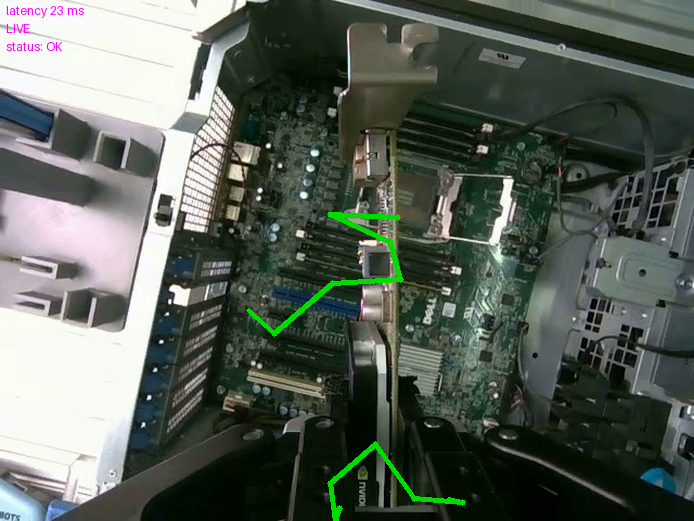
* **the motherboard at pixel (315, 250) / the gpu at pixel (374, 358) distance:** 10.9 inches
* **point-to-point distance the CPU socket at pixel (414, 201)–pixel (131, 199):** 11.0 inches
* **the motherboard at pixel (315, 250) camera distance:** 16.0 inches
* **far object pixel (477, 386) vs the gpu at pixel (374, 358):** pixel (477, 386)
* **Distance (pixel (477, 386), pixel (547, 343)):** 3.4 inches
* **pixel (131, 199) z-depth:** 16.7 inches
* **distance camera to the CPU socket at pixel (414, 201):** 16.1 inches
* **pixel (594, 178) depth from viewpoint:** 16.7 inches
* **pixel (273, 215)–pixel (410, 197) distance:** 5.2 inches
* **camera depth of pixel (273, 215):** 16.1 inches
